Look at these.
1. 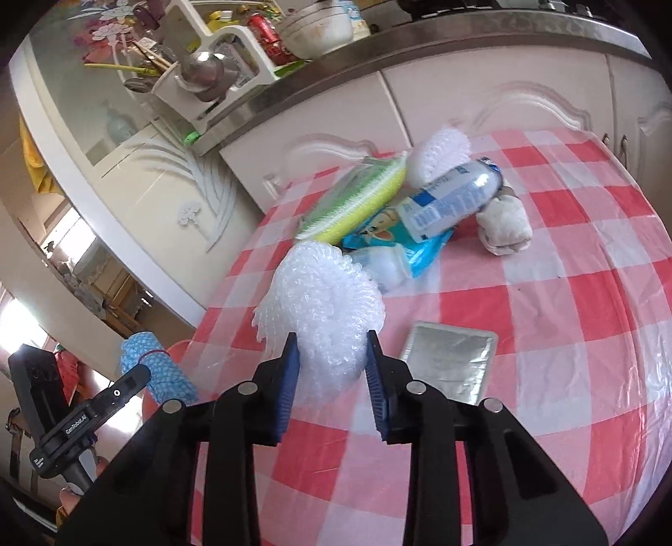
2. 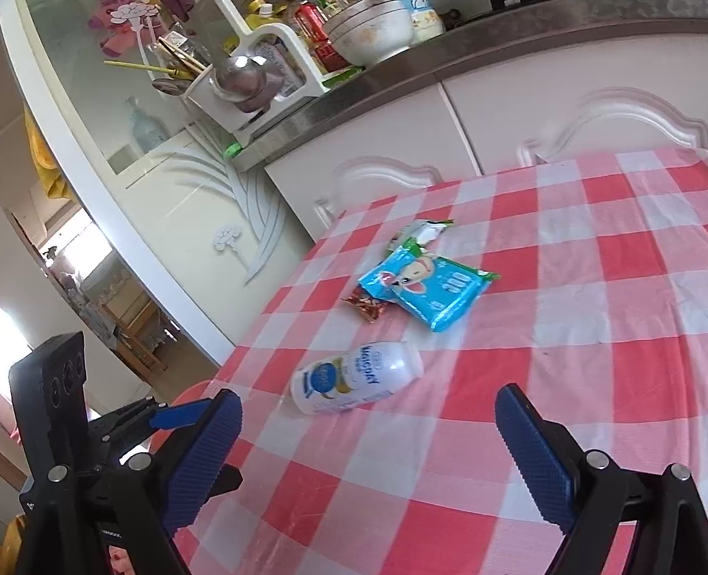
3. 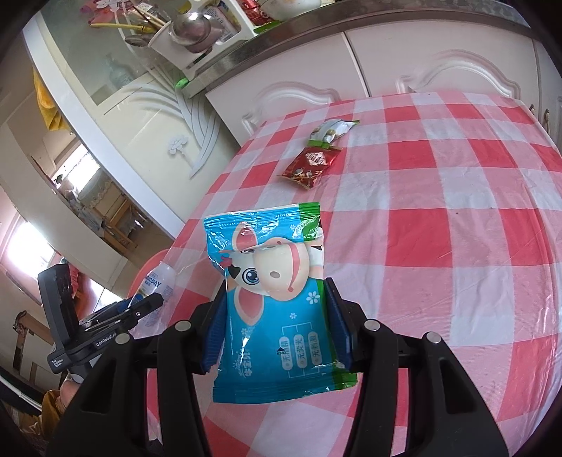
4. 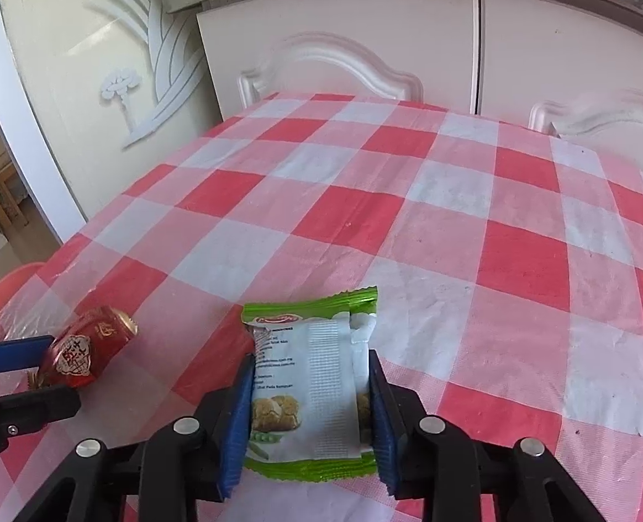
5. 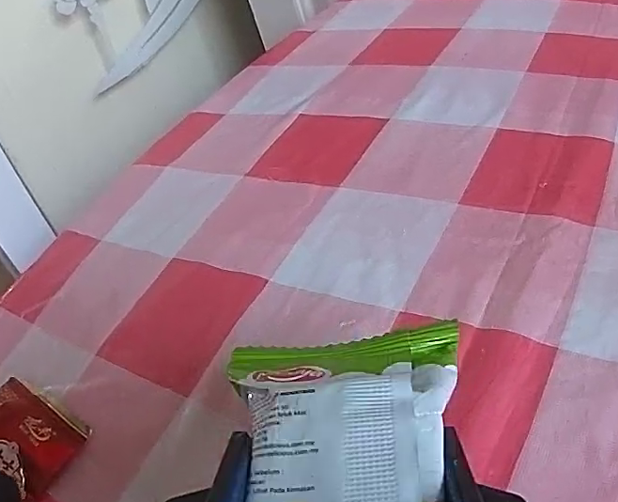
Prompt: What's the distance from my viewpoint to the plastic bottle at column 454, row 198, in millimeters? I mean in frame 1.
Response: 177 millimetres

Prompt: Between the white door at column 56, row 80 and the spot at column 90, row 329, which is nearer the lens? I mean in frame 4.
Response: the spot at column 90, row 329

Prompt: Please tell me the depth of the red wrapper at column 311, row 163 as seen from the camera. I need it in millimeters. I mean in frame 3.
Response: 251 millimetres

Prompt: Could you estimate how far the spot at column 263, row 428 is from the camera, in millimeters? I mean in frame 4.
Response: 95 millimetres

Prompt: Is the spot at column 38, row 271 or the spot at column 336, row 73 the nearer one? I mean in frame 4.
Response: the spot at column 38, row 271

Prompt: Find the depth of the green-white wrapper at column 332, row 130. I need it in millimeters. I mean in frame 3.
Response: 265 millimetres

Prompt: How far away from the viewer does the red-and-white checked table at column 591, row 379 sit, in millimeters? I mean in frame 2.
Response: 156 millimetres

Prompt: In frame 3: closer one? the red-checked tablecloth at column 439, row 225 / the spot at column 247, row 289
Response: the spot at column 247, row 289

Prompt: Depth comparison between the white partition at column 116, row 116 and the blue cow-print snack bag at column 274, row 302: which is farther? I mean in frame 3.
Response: the white partition

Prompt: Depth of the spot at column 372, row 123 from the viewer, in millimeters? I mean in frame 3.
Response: 273 millimetres

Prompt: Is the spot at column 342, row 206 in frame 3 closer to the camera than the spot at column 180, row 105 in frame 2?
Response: yes

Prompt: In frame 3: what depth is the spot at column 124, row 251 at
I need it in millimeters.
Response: 2059 millimetres

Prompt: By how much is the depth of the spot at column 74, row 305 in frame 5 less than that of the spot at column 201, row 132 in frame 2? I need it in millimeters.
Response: 362 millimetres

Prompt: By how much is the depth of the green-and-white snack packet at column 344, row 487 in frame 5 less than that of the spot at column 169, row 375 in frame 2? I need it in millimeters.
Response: 1962 millimetres

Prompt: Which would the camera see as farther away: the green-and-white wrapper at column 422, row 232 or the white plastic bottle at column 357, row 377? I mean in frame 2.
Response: the green-and-white wrapper

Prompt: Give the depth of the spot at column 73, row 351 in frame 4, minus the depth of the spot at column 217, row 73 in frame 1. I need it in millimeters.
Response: -184 millimetres

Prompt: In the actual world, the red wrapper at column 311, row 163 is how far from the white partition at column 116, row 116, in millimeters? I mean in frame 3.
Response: 518 millimetres

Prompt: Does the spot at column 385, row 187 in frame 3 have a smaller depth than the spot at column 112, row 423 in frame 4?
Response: no

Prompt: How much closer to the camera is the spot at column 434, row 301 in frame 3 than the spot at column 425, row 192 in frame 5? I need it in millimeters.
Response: 121 millimetres

